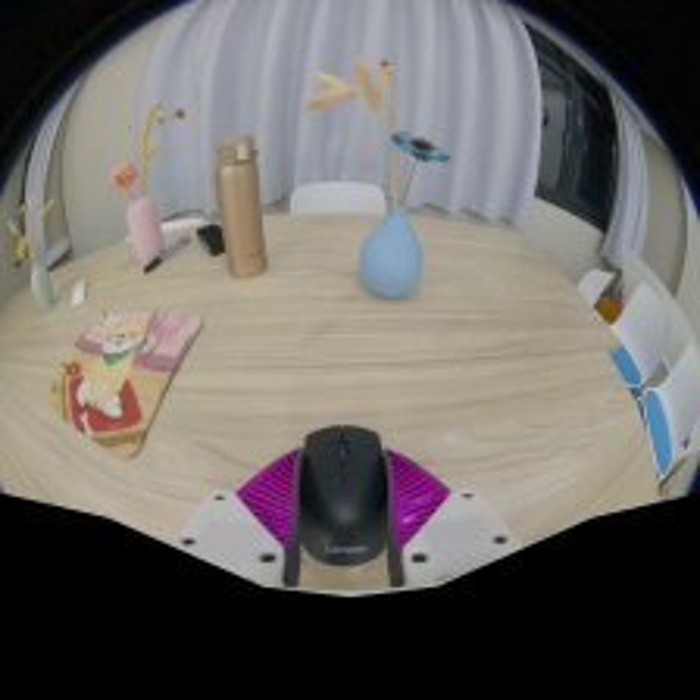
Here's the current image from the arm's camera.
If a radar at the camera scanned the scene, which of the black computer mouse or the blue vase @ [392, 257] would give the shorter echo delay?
The black computer mouse
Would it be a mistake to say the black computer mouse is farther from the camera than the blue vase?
Yes
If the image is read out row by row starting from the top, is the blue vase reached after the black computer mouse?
No
